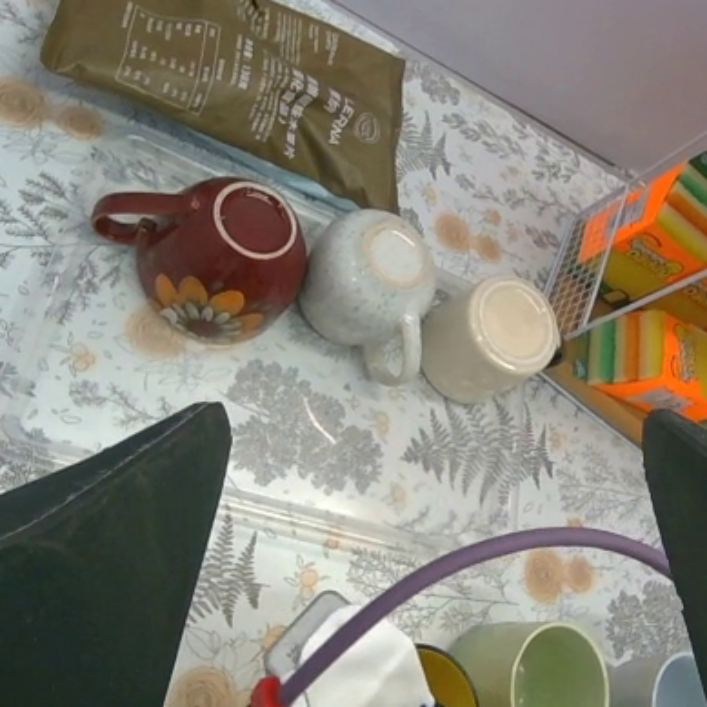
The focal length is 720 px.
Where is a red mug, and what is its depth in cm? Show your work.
Position in the image: (217, 249)
Edges: (143, 293), (275, 192)
Span in pixels = √((275 − 143)² + (293 − 192)²) = 166 px
Real span ≈ 11.2 cm
Depth = focal length × real span ÷ span in pixels = 720 × 11.2 ÷ 166 = 48.6 cm
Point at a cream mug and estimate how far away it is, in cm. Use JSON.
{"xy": [491, 338], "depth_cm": 53.3}
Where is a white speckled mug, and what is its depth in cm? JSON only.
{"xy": [368, 275], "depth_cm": 49.0}
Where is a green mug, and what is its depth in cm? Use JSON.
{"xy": [555, 687], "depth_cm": 51.5}
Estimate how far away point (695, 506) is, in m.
0.121
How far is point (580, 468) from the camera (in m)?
0.664
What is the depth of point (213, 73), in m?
0.490
